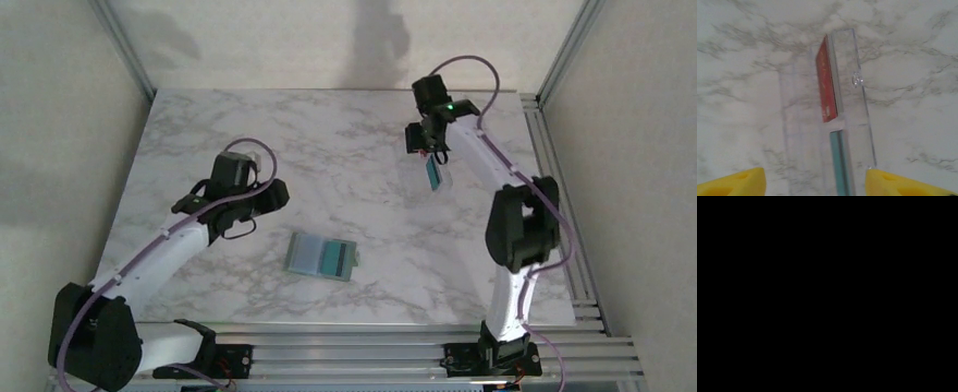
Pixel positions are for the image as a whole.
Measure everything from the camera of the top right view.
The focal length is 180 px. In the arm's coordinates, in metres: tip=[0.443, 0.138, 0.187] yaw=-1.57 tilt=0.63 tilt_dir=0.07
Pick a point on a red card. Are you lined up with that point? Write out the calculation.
Red card: pixel (825, 86)
Spot straight below the gripper: (821, 157)
Offset right in the picture: about 0.006 m
Offset up in the picture: about 0.079 m
Picture right, in the arm's axes = (cos(yaw), sin(yaw)) = (cos(-1.57), sin(-1.57)) = (0.001, -1.000)
Picture up, in the arm's axes = (-sin(yaw), cos(yaw)) = (1.000, 0.001)
Move = offset right * picture right + offset up * picture up = 0.006 * (0.001, -1.000) + 0.079 * (1.000, 0.001) = (0.079, -0.006) m
Target = tip + move = (0.443, 0.138) + (0.079, -0.006) = (0.522, 0.132) m
Distance to move = sqrt(0.079^2 + (-0.006)^2) = 0.079 m
Lined up (within 0.02 m)? 0.079 >= 0.02, so no
